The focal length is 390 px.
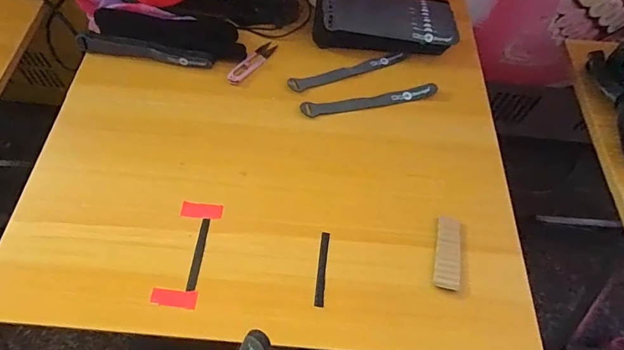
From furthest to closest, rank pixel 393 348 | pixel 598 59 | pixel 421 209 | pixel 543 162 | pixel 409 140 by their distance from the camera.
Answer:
pixel 543 162, pixel 598 59, pixel 409 140, pixel 421 209, pixel 393 348

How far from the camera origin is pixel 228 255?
0.43 metres

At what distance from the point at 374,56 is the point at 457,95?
13.6 cm

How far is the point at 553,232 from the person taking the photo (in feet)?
3.50

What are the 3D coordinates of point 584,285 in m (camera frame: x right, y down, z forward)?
(0.668, 0.273, 0.985)

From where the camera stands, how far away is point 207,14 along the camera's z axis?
0.61 m

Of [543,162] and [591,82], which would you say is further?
[543,162]

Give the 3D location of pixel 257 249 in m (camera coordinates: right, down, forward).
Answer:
(-0.063, 0.086, 0.442)

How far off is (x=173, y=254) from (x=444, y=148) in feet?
1.18

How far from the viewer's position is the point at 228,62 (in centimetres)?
57.3

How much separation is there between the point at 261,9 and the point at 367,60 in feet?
0.62

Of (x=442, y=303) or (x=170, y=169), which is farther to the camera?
(x=170, y=169)

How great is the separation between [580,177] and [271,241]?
0.97 meters

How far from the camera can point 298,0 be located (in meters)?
0.64

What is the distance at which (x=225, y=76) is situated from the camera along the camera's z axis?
22.05 inches

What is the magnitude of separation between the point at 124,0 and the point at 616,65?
771 millimetres

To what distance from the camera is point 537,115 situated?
1127 millimetres

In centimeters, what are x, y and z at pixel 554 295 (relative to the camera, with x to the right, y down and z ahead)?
(63.3, 31.8, 104.3)

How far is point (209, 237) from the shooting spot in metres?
0.44

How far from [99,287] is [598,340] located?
110.5cm

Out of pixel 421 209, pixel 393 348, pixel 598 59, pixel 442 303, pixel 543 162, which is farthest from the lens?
pixel 543 162

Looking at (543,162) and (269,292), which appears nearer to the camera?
(269,292)

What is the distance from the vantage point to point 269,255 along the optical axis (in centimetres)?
43.9
